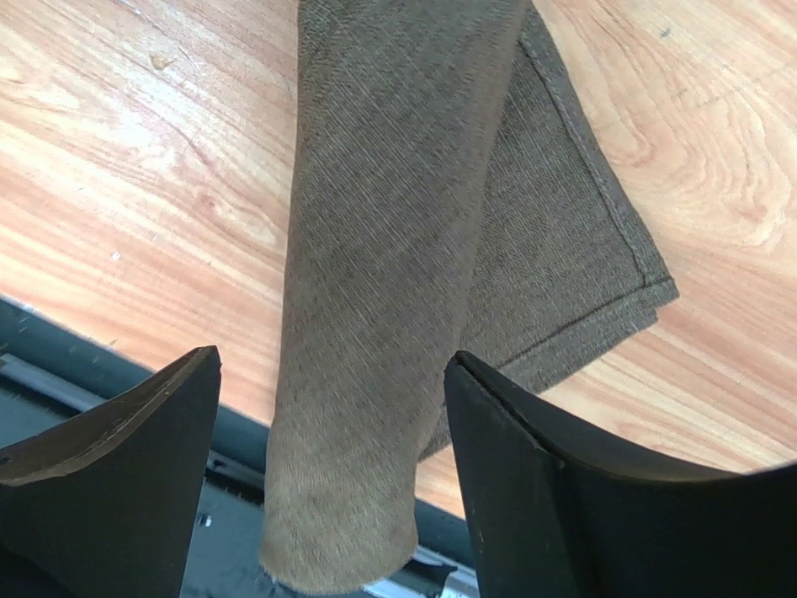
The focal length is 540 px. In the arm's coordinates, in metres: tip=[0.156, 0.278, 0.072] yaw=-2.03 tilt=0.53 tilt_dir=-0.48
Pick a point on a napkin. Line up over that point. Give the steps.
Napkin: pixel (381, 253)
Where the gripper would land: (329, 328)
Gap right in the picture ~ 0.016 m
Gap up in the picture ~ 0.024 m
Picture right, in the arm's axes = (cos(yaw), sin(yaw)) = (cos(-2.03), sin(-2.03)) = (-0.443, -0.896)
Picture up, in the arm's axes = (-sin(yaw), cos(yaw)) = (0.896, -0.443)
Move = gap right * picture right + gap up * picture up = 0.016 * (-0.443, -0.896) + 0.024 * (0.896, -0.443) = (0.014, -0.025) m
Goal = tip + move = (0.156, 0.278) + (0.014, -0.025) = (0.170, 0.253) m
Length of the move = sqrt(0.014**2 + (-0.025)**2) = 0.029 m
Lined up before the move (within 0.02 m)? 0.029 >= 0.02, so no
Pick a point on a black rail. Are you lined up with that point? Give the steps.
Black rail: pixel (52, 383)
Where the gripper would land: (329, 328)
Gap right in the picture ~ -0.123 m
Gap up in the picture ~ -0.046 m
Picture right, in the arm's axes = (cos(yaw), sin(yaw)) = (cos(-2.03), sin(-2.03)) = (-0.443, -0.896)
Picture up, in the arm's axes = (-sin(yaw), cos(yaw)) = (0.896, -0.443)
Move = gap right * picture right + gap up * picture up = -0.123 * (-0.443, -0.896) + (-0.046) * (0.896, -0.443) = (0.013, 0.131) m
Goal = tip + move = (0.156, 0.278) + (0.013, 0.131) = (0.169, 0.409) m
Length of the move = sqrt(0.013**2 + 0.131**2) = 0.132 m
Lined up (within 0.02 m)? 0.132 >= 0.02, so no
